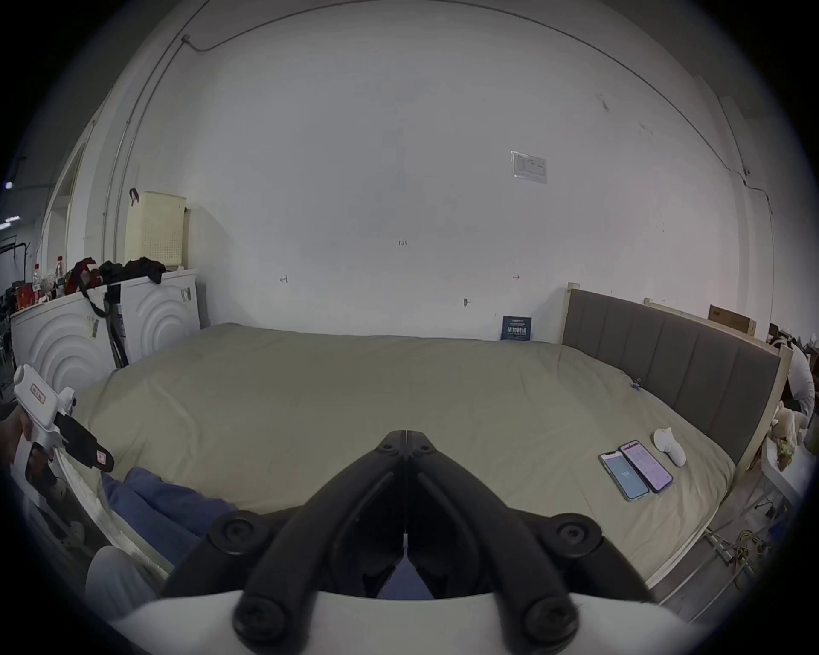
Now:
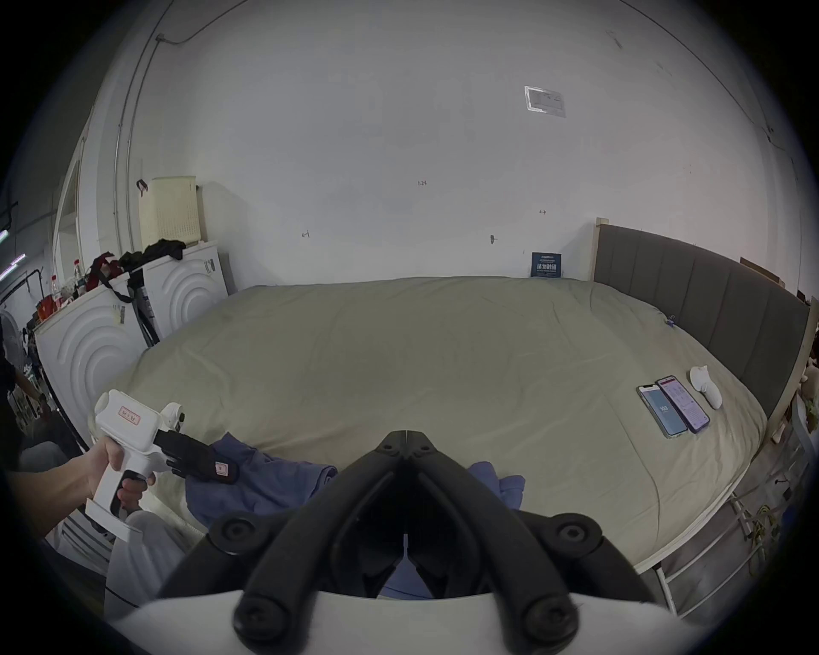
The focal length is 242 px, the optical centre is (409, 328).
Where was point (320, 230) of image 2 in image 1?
[298, 277]
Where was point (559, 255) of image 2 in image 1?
[530, 318]
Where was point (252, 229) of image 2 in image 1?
[232, 264]
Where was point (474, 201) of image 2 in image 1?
[450, 264]
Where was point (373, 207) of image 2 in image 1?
[353, 261]
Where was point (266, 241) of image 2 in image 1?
[244, 279]
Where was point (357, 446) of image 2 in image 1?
hidden
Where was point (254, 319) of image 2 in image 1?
[225, 362]
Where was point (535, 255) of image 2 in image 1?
[506, 318]
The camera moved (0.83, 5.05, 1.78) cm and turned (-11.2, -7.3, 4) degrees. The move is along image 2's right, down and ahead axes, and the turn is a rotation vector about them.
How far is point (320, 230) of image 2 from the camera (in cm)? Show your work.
In image 1: (298, 277)
Lens distortion: too large to triangulate
Depth by eye ≈ 116.4 cm
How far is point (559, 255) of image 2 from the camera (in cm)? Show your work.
In image 1: (530, 318)
Lens distortion: too large to triangulate
Depth by eye ≈ 109.5 cm
